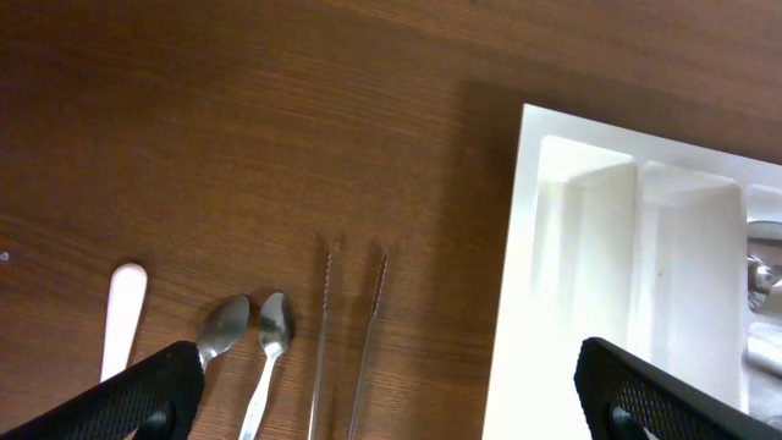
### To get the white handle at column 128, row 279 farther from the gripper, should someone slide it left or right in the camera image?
left

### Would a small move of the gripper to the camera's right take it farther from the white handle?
yes

